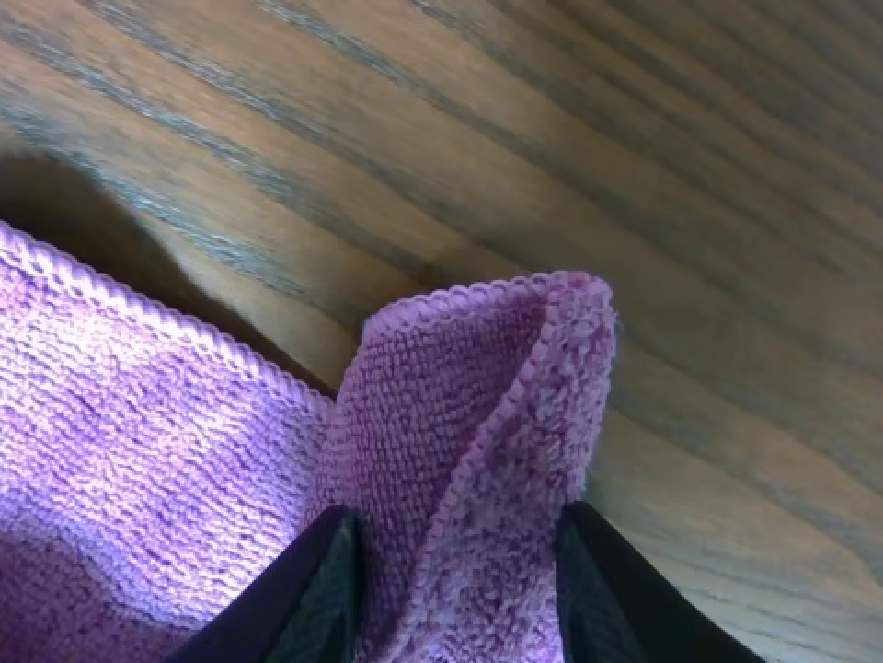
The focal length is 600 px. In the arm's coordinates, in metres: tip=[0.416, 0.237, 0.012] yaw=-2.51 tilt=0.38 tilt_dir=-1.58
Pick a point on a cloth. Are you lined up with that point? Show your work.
Cloth: pixel (107, 461)
Going straight down, the gripper lands at: (449, 548)
Error right in the image ~ -0.055 m
Error up in the image ~ 0.012 m
Image right, in the arm's axes = (cos(yaw), sin(yaw)) = (cos(-2.51), sin(-2.51)) = (-0.807, -0.590)
Image up, in the arm's axes = (-sin(yaw), cos(yaw)) = (0.590, -0.807)
Move = error right * image right + error up * image up = -0.055 * (-0.807, -0.590) + 0.012 * (0.590, -0.807) = (0.051, 0.023) m
New position = tip + move = (0.416, 0.237) + (0.051, 0.023) = (0.467, 0.260) m
Distance to move = sqrt(0.051**2 + 0.023**2) = 0.056 m
Lined up (within 0.02 m)? 0.056 >= 0.02, so no
